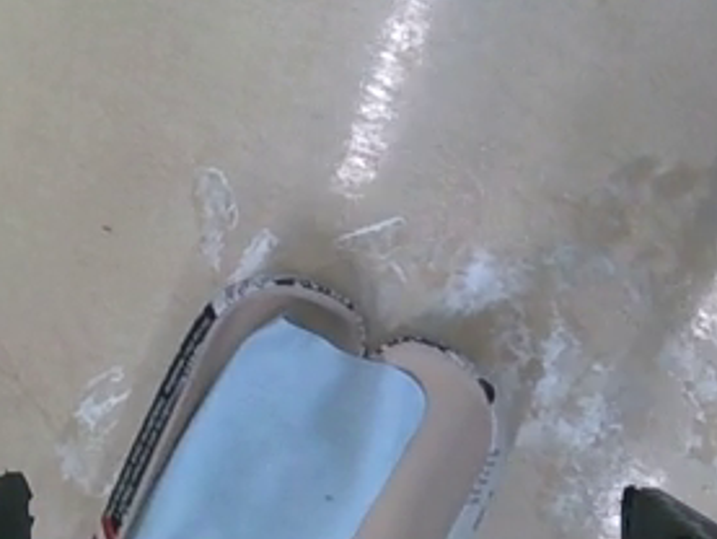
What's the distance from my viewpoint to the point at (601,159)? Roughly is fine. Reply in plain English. From the lens, the point at (601,159) is about 32 centimeters away.
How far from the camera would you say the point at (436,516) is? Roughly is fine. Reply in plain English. Seen from the camera, the point at (436,516) lies at a depth of 29 centimeters.
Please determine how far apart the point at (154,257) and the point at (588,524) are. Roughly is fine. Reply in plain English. The distance from the point at (154,257) to the point at (588,524) is 17 centimeters.
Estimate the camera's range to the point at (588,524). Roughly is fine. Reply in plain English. The point at (588,524) sits 33 centimeters from the camera.
